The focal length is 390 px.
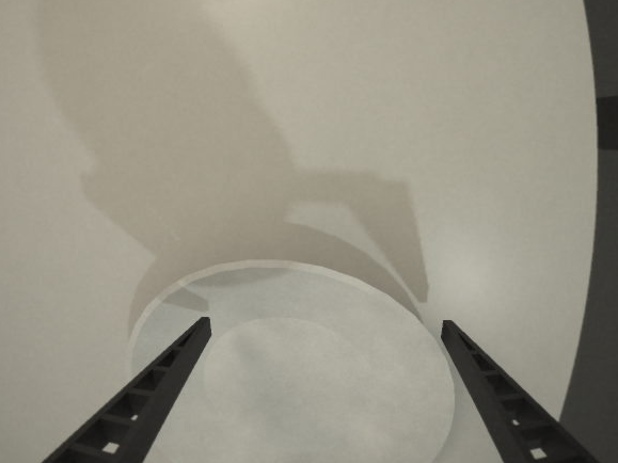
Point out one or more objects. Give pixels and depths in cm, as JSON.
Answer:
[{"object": "plate", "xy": [298, 384], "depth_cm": 17.6}]

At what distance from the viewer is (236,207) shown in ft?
0.532

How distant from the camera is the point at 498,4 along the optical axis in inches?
5.06

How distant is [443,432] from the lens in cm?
15.3

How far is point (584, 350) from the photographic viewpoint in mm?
852

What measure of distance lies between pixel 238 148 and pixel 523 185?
122 millimetres

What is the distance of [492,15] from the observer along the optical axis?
0.427 feet

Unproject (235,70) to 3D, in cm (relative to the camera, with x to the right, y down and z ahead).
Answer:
(-3.1, -6.6, 14.8)

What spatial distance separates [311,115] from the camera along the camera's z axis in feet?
0.490

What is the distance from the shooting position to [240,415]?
0.186 m

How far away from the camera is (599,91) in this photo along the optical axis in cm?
69.0

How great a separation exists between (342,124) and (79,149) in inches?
5.02

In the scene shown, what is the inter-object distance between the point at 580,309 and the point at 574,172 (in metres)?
0.070

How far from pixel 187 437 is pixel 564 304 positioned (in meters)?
0.205

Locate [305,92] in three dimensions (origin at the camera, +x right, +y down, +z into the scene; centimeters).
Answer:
(-0.2, -5.6, 14.7)
